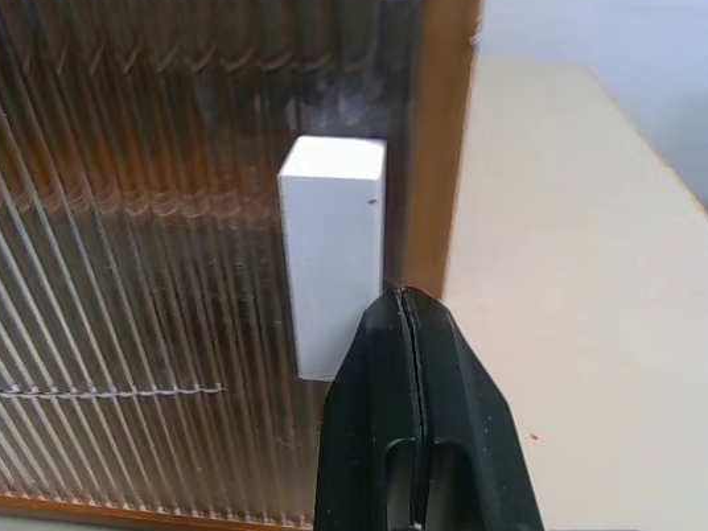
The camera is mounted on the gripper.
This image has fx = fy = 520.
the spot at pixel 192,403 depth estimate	5.6 inches.
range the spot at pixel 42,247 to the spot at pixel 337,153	2.8 inches.
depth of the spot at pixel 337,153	3.5 inches.
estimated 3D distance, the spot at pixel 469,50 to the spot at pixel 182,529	7.6 inches.
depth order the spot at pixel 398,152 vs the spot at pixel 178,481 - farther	The spot at pixel 178,481.
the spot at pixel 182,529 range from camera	7.7 inches.
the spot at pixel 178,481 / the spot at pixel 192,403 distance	1.9 inches.
